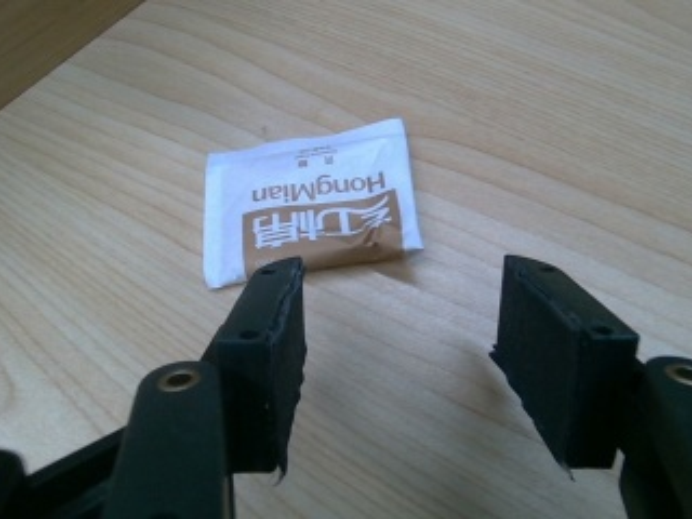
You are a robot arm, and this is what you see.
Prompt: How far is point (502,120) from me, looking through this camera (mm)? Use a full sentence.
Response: Point (502,120) is at a depth of 153 mm.

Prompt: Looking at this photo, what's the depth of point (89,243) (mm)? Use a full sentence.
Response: Along the camera's viewing axis, point (89,243) is 137 mm out.

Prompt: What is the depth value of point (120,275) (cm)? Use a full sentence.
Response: The camera is separated from point (120,275) by 13.2 cm.

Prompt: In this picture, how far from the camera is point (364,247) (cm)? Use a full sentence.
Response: The range from the camera to point (364,247) is 12.4 cm.

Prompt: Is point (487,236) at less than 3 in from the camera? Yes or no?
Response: no

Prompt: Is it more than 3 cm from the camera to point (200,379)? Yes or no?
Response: yes

